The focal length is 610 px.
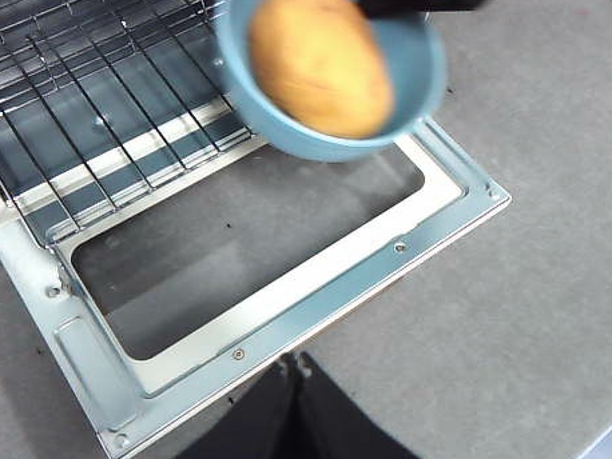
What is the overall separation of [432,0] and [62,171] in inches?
9.24

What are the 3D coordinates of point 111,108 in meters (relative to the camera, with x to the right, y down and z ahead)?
(-0.124, -0.077, 0.390)

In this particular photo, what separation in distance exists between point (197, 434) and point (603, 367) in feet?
0.860

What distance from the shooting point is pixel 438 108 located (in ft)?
1.618

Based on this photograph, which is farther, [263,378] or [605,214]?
[605,214]

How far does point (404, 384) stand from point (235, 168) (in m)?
0.198

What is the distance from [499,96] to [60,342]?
37.8cm

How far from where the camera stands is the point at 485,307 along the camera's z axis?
1.349ft

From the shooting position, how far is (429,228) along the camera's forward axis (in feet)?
1.252

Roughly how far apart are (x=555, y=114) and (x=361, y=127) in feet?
0.741

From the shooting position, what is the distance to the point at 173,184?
0.405 metres

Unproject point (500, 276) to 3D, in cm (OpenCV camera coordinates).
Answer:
(13.5, 3.3, 42.3)

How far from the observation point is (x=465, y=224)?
15.08 inches

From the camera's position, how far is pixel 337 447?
0.087m

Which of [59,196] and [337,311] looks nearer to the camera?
[337,311]

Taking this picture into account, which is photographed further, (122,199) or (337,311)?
(122,199)

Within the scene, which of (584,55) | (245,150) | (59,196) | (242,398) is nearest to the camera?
(242,398)

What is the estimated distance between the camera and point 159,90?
40.0 cm

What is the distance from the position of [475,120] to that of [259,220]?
0.193 meters

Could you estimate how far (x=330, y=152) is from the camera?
0.345 meters

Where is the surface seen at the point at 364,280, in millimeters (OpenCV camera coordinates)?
(35, 31, 363)

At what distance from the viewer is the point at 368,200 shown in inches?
17.62

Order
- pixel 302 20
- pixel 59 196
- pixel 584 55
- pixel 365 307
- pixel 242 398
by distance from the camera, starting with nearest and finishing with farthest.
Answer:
pixel 242 398
pixel 302 20
pixel 59 196
pixel 365 307
pixel 584 55
